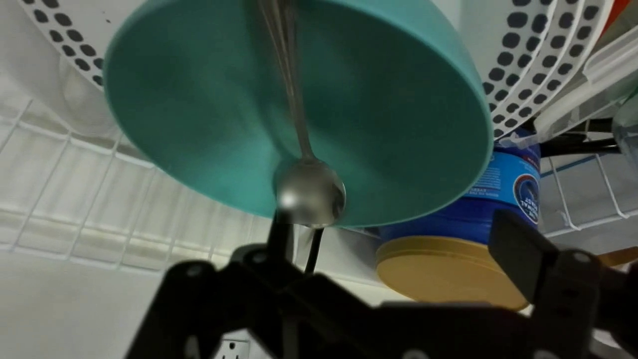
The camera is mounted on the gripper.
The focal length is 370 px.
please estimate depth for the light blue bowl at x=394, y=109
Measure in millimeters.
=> Maybe 208 mm.
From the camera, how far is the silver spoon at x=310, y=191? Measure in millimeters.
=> It's 223 mm away.
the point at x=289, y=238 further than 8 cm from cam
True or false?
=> True.
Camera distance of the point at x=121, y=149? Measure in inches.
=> It's roughly 13.0 in from the lens.
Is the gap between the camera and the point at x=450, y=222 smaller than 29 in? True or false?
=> True.
